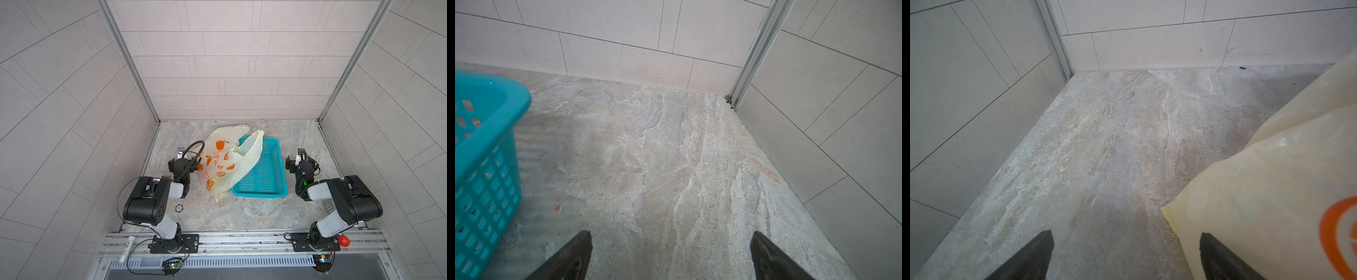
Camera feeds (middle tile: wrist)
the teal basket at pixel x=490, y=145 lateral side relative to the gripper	Left
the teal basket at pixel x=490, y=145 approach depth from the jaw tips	16 millimeters
